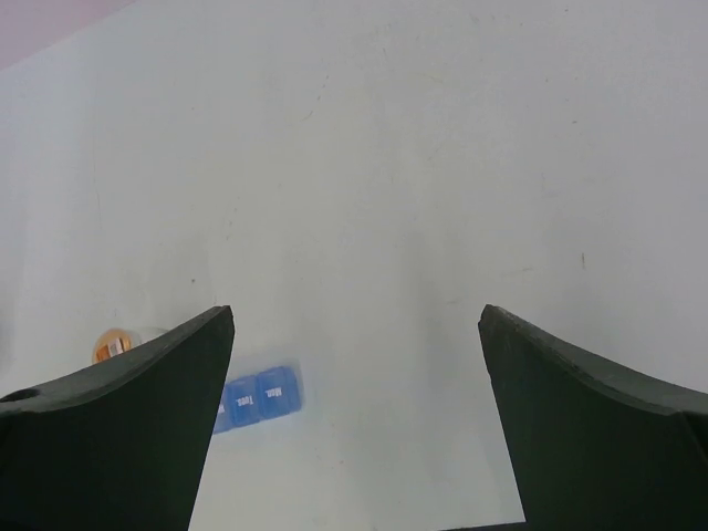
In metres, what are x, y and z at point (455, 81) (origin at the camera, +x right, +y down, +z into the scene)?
(0.090, -0.175, 0.403)

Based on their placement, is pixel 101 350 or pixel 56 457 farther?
pixel 101 350

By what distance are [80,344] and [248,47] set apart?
38.8cm

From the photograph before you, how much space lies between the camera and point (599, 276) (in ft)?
1.055

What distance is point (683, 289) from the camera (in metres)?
0.302

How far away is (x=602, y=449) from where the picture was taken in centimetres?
7.6

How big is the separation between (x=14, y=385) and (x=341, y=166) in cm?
44.8

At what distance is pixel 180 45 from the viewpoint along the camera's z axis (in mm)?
544

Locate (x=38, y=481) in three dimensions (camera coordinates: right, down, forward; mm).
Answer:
(-46, 31, 62)

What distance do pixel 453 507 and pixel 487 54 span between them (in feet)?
1.268

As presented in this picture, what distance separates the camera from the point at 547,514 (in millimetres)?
99

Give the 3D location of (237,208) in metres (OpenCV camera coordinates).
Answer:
(-0.126, -0.062, 0.448)

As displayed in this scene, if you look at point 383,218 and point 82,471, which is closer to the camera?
point 82,471

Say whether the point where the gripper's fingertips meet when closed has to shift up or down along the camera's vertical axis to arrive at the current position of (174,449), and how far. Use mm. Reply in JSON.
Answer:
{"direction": "down", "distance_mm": 27}

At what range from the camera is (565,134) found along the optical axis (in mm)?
356

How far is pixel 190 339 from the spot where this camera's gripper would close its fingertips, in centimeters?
5.6

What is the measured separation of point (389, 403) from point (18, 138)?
647 mm

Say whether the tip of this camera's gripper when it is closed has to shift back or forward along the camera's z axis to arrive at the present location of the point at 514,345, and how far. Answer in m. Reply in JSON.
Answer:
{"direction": "back", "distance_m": 0.031}

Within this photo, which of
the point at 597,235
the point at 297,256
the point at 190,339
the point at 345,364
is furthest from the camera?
the point at 297,256

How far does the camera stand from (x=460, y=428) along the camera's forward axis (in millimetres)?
326

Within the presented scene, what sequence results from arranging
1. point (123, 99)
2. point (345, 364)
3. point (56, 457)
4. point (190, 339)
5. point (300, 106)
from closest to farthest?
point (56, 457), point (190, 339), point (345, 364), point (300, 106), point (123, 99)

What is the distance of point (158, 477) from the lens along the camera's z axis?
96 mm

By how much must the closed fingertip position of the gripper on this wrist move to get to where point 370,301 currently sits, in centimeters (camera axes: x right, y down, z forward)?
(1.1, 1.2, 22.6)

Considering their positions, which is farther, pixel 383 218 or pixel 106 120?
pixel 106 120

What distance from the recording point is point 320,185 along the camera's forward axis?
1.384 ft

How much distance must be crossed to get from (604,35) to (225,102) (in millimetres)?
385

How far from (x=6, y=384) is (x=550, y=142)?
2.067 ft
